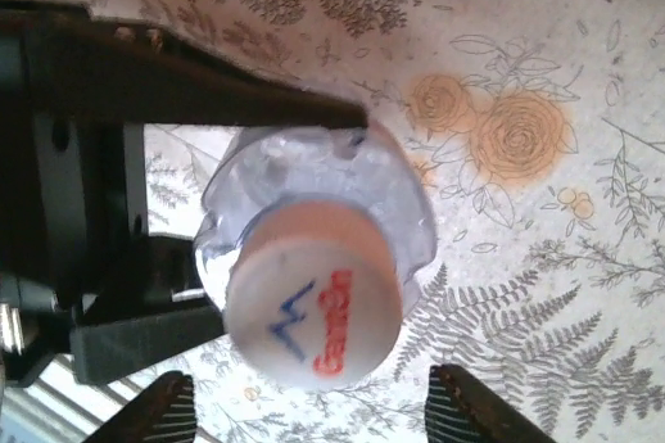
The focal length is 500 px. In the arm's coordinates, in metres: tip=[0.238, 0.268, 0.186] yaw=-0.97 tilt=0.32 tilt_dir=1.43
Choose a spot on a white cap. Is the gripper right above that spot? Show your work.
White cap: pixel (313, 298)
Spot straight below the gripper: (390, 202)
Offset right in the image ≈ 0.003 m
Offset up in the image ≈ 0.024 m, after correcting for the viewing angle (in raw pixels, the point is below the landing spot)
Image right, in the arm's axes = (cos(yaw), sin(yaw)) = (cos(-0.97), sin(-0.97)) = (0.565, -0.825)
Image up, in the arm's axes = (-sin(yaw), cos(yaw)) = (0.825, 0.565)
Move = offset right · image right + offset up · image up = 0.003 · (0.565, -0.825) + 0.024 · (0.825, 0.565) = (0.021, 0.011) m
Target = tip + move = (0.238, 0.268) + (0.021, 0.011) = (0.259, 0.279) m
Distance to move = √(0.021² + 0.011²) = 0.024 m
Lined up (within 0.02 m)? 0.024 ≥ 0.02, so no
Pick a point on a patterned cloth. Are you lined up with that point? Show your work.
Patterned cloth: pixel (557, 40)
Spot straight below the gripper: (390, 202)
Offset right in the image ≈ 0.073 m
Offset up in the image ≈ 0.078 m
Image right, in the arm's axes = (cos(yaw), sin(yaw)) = (cos(-0.97), sin(-0.97)) = (0.565, -0.825)
Image up, in the arm's axes = (-sin(yaw), cos(yaw)) = (0.825, 0.565)
Move = offset right · image right + offset up · image up = 0.073 · (0.565, -0.825) + 0.078 · (0.825, 0.565) = (0.106, -0.016) m
Target = tip + move = (0.238, 0.268) + (0.106, -0.016) = (0.344, 0.252) m
Distance to move = √(0.106² + (-0.016)²) = 0.107 m
Lined up (within 0.02 m)? 0.107 ≥ 0.02, so no
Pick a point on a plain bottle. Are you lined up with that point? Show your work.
Plain bottle: pixel (397, 200)
Spot straight below the gripper: (390, 202)
Offset right in the image ≈ 0.013 m
Offset up in the image ≈ 0.033 m
Image right, in the arm's axes = (cos(yaw), sin(yaw)) = (cos(-0.97), sin(-0.97)) = (0.565, -0.825)
Image up, in the arm's axes = (-sin(yaw), cos(yaw)) = (0.825, 0.565)
Move = offset right · image right + offset up · image up = 0.013 · (0.565, -0.825) + 0.033 · (0.825, 0.565) = (0.035, 0.008) m
Target = tip + move = (0.238, 0.268) + (0.035, 0.008) = (0.273, 0.276) m
Distance to move = √(0.035² + 0.008²) = 0.036 m
Lined up (within 0.02 m)? 0.036 ≥ 0.02, so no
